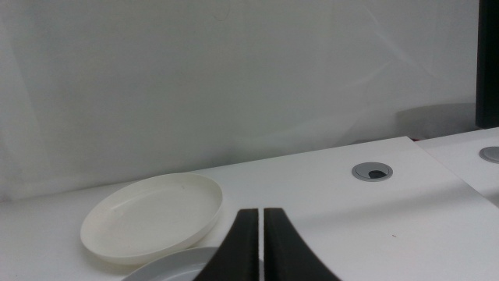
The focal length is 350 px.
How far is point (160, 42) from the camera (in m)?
0.530
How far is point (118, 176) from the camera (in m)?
0.602
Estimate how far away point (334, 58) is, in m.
0.586
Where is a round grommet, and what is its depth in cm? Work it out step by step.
Location: (369, 171)
Edge pixels: (352, 172), (392, 172)
Span in pixels = 392 − 352 = 40 px
Real span ≈ 5.6 cm
Depth = focal length × real span / span in pixels = 350 × 5.6 / 40 = 49.0 cm
